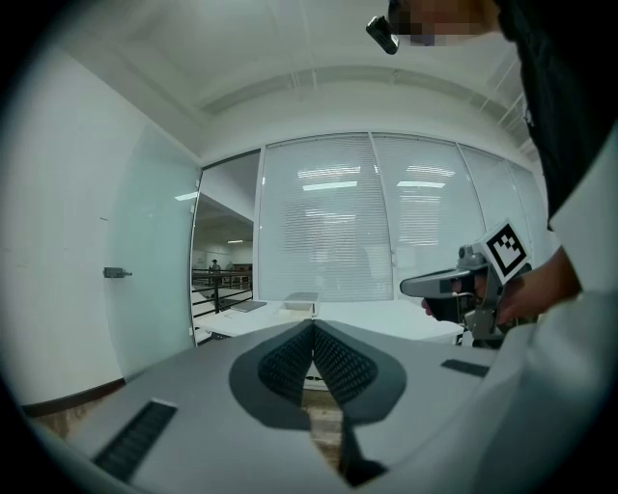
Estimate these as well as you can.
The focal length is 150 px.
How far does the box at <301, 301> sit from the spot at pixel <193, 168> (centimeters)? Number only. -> 188.5
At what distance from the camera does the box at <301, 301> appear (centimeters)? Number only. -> 76.2
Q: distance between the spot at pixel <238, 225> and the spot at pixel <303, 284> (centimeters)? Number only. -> 339.0
